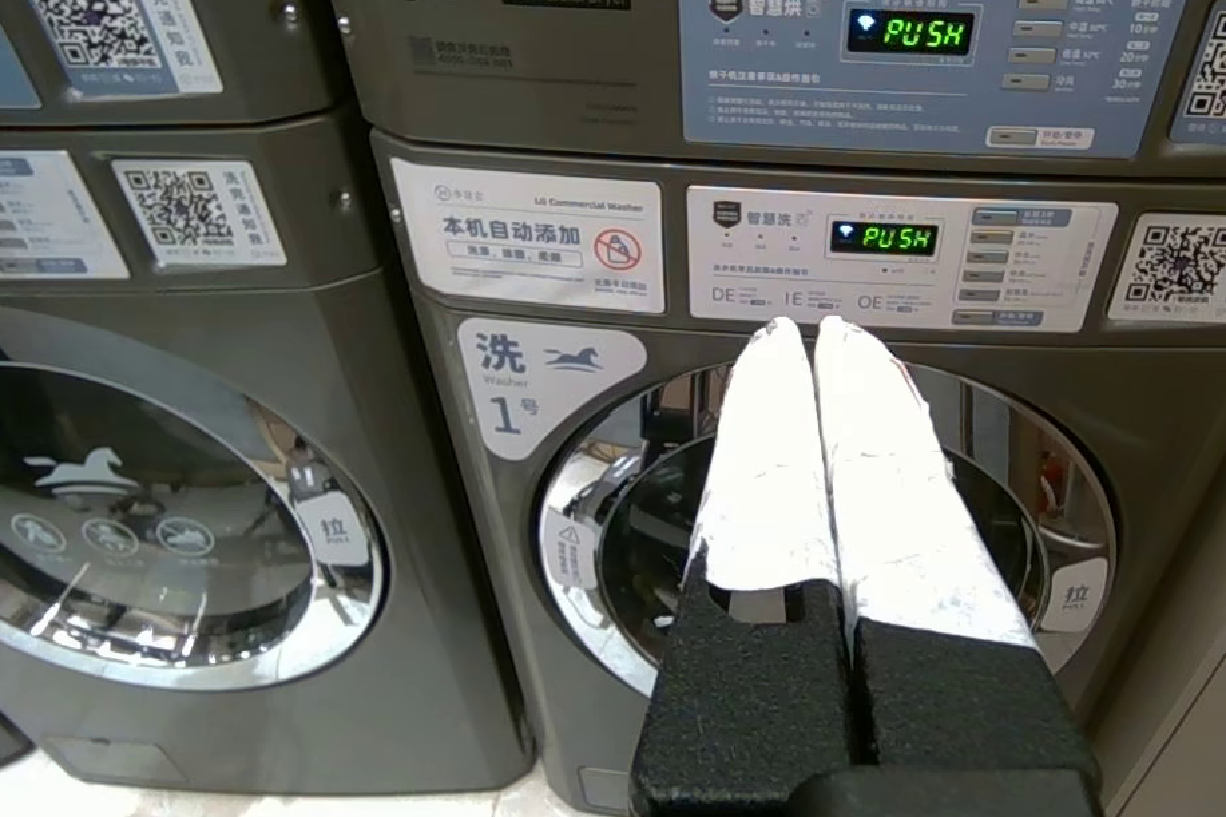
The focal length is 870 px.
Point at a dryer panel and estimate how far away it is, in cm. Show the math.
Pixel: (921, 63)
Opposite edges: (681, 55), (1162, 71)
Apparent span = √((1162 − 681)² + (71 − 55)²) = 481 px
Physical span ≈ 27.8 cm
Distance = focal length × physical span ÷ apparent span = 870 × 27.8 ÷ 481 = 50.3 cm
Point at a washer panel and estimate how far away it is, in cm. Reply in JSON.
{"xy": [897, 256], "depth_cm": 58.7}
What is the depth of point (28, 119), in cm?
57.8
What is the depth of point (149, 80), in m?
0.565
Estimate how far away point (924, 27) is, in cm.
48.9
